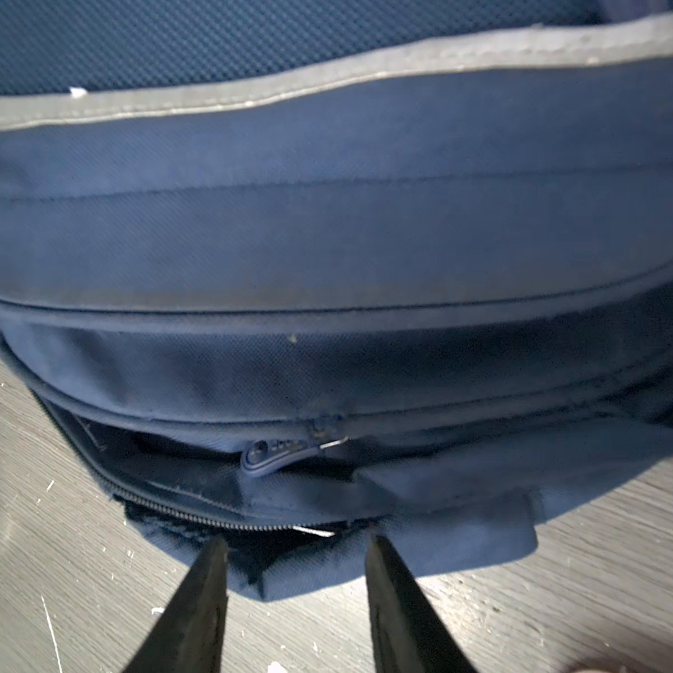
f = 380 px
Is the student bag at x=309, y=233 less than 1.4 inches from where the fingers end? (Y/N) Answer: N.
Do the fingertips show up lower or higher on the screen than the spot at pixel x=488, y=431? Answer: Lower.
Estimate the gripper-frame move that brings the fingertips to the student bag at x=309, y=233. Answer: Right by 0.1 inches, up by 2.7 inches and forward by 0.9 inches.
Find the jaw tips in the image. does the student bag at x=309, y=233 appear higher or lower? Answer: Higher.
